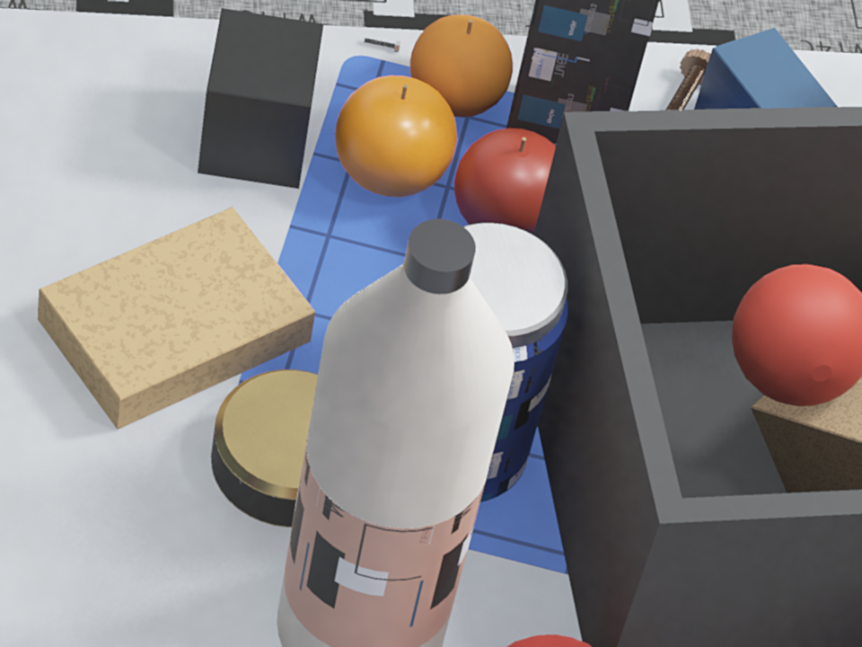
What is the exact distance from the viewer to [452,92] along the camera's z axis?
170.6 cm

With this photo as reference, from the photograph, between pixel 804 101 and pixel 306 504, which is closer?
pixel 306 504

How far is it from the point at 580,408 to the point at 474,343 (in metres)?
0.223

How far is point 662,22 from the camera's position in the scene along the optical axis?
9.053ft

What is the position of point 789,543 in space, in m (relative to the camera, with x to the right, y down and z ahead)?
(0.173, 0.106, 1.399)

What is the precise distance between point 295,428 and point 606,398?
0.181m

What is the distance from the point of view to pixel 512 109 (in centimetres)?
167.9

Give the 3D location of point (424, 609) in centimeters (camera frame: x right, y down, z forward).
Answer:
(-0.3, 14.1, 143.2)

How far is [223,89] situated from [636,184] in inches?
9.69

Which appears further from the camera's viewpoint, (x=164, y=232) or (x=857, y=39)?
(x=857, y=39)

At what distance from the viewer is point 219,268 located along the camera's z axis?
161.0cm

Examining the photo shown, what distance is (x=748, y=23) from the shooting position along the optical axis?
2.774 m

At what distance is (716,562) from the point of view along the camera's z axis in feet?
4.604

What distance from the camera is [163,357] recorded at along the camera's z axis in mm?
1567

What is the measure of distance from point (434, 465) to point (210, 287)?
0.312m

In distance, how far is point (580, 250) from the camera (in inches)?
59.02

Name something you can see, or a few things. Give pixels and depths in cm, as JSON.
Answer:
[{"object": "bottle", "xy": [396, 453], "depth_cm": 131.9}, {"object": "box", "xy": [259, 98], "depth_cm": 163.4}]

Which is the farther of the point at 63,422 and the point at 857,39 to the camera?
the point at 857,39
